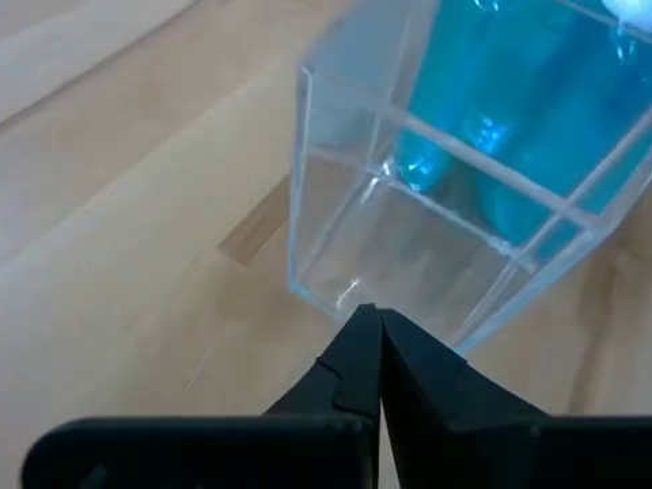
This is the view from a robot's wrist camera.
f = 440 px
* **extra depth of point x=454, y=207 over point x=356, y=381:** 9.0 centimeters
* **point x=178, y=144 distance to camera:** 16.4 centimeters
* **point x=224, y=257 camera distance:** 14.1 centimeters
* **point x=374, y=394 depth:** 6.5 centimeters
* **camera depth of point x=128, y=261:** 13.6 centimeters
